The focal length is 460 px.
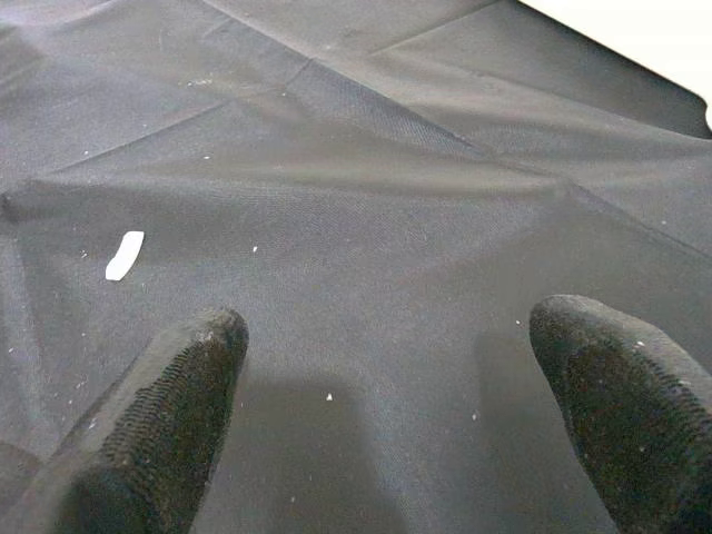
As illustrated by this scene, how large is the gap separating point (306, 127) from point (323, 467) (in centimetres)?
15.3

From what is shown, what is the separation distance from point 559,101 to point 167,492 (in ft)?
0.702

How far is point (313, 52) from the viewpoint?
9.99 inches

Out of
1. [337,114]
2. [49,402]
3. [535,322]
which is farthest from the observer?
[337,114]

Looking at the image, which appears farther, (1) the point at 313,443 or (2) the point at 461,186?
(2) the point at 461,186

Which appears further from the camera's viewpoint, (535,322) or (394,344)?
(394,344)

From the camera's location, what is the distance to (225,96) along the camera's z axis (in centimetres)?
23.5

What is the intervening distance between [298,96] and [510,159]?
11.1 cm

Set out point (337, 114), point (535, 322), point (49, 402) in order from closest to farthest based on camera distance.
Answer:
point (535, 322), point (49, 402), point (337, 114)

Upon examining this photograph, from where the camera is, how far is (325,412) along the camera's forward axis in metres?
0.129

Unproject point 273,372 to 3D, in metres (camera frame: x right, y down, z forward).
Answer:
(-0.027, 0.032, 0.139)

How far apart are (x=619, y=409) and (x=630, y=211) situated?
0.116 m

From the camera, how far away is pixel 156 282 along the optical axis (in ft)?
0.536

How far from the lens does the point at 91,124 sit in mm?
225

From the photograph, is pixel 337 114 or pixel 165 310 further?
pixel 337 114

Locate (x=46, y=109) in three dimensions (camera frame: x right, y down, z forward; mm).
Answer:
(-165, -82, 236)

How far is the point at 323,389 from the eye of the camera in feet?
0.439

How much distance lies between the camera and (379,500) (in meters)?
0.113

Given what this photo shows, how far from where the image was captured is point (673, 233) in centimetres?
15.8

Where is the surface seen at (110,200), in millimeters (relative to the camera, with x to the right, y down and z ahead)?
(-102, -27, 185)

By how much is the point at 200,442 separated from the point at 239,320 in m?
0.028

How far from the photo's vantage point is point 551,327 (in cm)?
9.2

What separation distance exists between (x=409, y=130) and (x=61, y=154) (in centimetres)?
16.0
